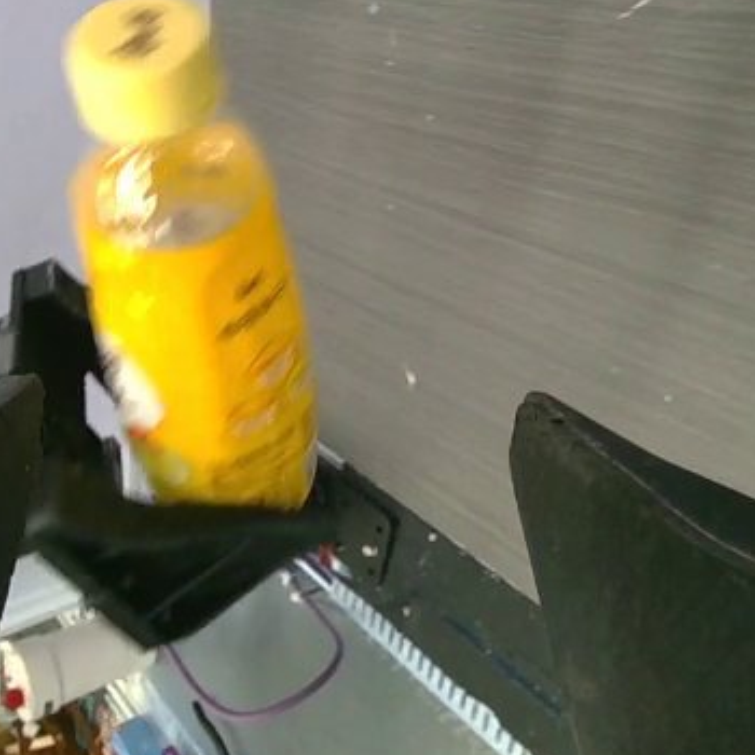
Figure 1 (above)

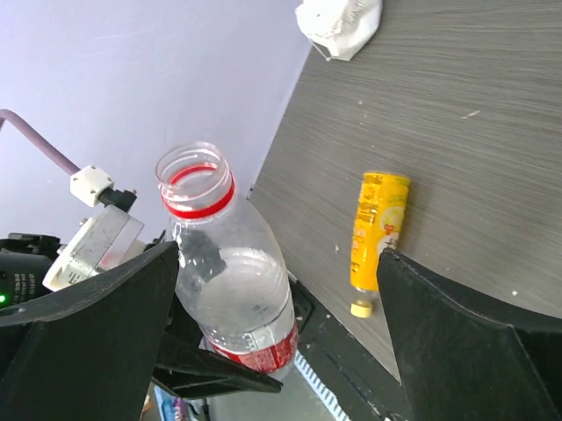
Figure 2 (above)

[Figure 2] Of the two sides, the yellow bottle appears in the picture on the right.
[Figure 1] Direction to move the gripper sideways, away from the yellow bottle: right.
